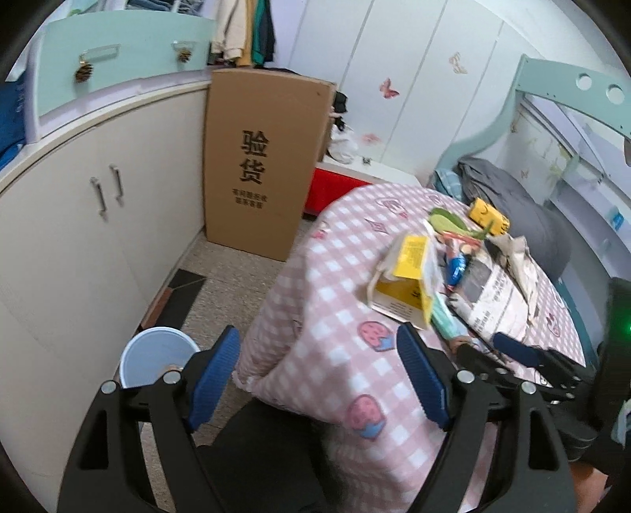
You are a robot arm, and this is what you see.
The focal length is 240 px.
The tall cardboard box near 264,157 is how far from the spot near 335,189 in metres? Digits only.
Answer:
0.551
Looking at this photo, is the tall cardboard box near 264,157 farther from the camera than point 433,290? Answer yes or no.
Answer:
yes
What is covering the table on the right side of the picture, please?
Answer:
A pink and white checked cloth
Which is closest to the camera between the grey blanket near 512,197 and the pale blue bin near 157,355?
Answer:
pale blue bin
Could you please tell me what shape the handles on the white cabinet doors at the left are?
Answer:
They are slim, straight bars.
Guess how far the carton near 406,276 is from the lens. Measure in metres. Digits only.
Answer:
0.173
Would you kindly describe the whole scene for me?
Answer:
This is a cluttered indoor space seen through a fisheye-style view, with black and blue gripper arms reaching in from the bottom. Pale cabinets curve along the left, a large carton stands on the floor near the middle, and a cloth-covered surface on the right holds a pile of assorted packages. The back wall is white and decorated with butterflies.
